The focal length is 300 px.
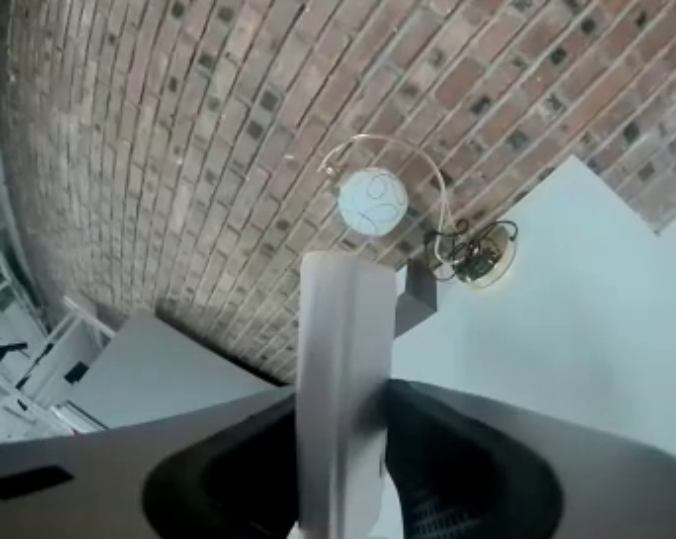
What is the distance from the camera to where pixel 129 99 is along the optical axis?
642 millimetres

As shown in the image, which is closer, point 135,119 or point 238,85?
point 238,85

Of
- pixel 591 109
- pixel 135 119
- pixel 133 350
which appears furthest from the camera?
pixel 133 350

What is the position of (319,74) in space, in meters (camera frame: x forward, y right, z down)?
(0.522, -0.043, -0.389)

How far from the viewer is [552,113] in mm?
453

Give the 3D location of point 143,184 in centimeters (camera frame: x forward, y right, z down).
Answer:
(82.9, -61.5, -25.2)

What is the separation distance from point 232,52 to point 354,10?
276mm

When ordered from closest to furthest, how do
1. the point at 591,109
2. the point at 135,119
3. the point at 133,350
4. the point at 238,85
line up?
the point at 591,109, the point at 238,85, the point at 135,119, the point at 133,350

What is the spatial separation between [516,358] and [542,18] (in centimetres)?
59.1

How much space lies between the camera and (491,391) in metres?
0.424

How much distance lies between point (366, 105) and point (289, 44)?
201 millimetres

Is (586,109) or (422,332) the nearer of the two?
(586,109)

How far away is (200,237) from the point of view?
91.7 centimetres

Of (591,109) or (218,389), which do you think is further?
(218,389)

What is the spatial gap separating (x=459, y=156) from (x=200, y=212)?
0.729m

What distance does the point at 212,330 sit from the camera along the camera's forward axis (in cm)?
129.7

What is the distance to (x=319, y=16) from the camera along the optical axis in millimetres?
446

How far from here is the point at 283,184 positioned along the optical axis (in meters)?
0.718

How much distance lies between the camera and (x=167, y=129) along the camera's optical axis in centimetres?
68.3

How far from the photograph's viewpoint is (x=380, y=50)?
18.37 inches

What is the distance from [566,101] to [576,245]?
0.974 ft

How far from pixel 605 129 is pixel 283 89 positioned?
2.262ft

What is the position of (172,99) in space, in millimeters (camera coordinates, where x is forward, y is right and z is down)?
(623, -418, -410)
